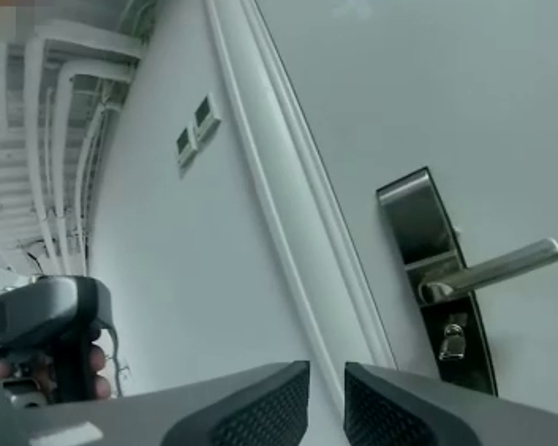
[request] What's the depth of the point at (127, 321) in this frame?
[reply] 1.386 m
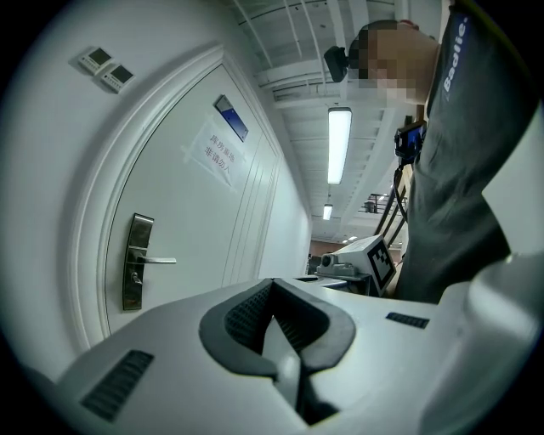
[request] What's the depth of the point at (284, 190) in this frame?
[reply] 1.555 m
